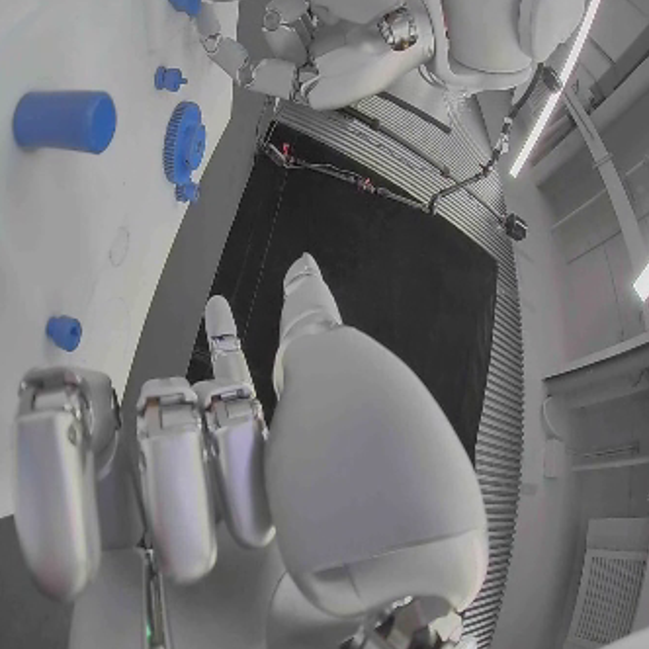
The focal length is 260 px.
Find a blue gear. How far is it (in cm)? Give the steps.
Pixel: (184, 145)
Edges: (183, 102), (183, 200)
Apparent size = 200 - 102 = 98 px
Physical size ≈ 7.6 cm
Depth = focal length · physical size / apparent size = 260 · 7.6 / 98 = 20.2 cm
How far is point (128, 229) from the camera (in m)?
0.163
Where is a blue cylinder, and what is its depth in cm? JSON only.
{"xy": [88, 116], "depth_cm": 4.9}
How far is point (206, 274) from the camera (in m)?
0.467
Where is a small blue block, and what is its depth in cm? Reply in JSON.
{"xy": [63, 331], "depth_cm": 9.2}
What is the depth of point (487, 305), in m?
1.181
